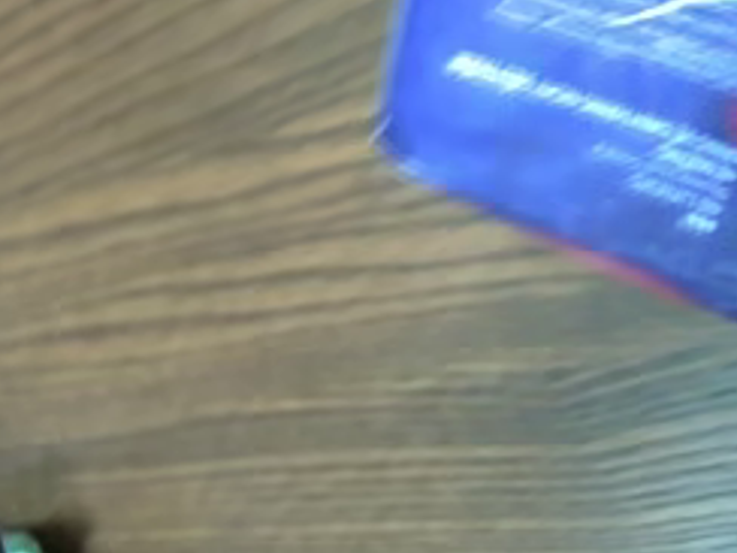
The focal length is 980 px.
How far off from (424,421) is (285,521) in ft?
0.194

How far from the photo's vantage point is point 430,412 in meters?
0.253

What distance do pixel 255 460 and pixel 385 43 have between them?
4.97 inches

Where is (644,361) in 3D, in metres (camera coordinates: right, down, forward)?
(0.064, 0.019, 0.222)

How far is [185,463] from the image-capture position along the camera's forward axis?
29.8 cm

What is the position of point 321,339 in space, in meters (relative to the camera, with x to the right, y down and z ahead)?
(-0.012, 0.016, 0.262)

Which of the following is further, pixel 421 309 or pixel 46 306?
pixel 46 306

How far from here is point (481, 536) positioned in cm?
25.8

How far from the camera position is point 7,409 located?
326mm

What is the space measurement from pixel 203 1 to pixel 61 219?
83 millimetres

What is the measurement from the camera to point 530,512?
24.9 centimetres

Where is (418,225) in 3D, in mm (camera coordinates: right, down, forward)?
(13, -13, 238)

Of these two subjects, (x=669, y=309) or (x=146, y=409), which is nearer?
(x=669, y=309)

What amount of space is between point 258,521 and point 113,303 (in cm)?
7.6

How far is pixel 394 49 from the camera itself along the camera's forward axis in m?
0.227

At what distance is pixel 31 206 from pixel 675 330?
187 millimetres

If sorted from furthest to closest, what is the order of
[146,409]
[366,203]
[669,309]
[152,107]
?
1. [146,409]
2. [152,107]
3. [366,203]
4. [669,309]

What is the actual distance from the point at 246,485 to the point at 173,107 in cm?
11.0

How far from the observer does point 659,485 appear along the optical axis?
0.230 metres

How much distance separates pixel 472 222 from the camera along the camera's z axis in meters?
0.231

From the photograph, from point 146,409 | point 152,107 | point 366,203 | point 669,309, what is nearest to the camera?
point 669,309

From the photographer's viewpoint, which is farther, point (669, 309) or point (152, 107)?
point (152, 107)

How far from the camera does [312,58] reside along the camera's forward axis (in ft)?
0.777
